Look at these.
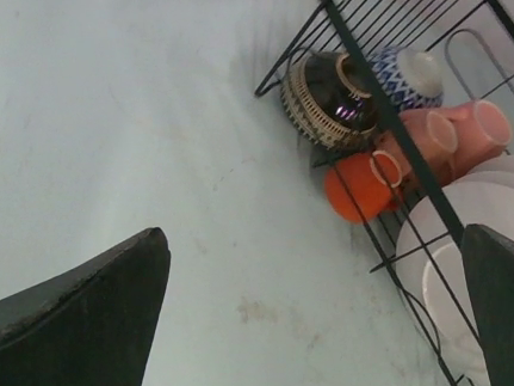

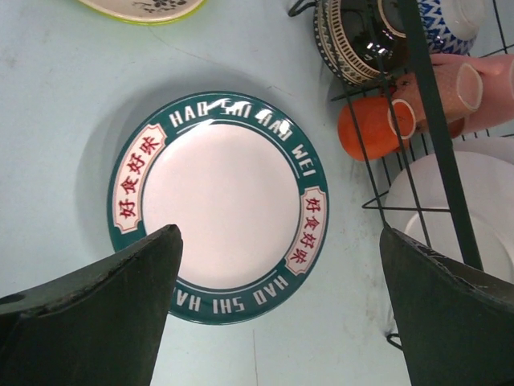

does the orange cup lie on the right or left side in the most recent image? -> right
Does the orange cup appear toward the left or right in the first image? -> right
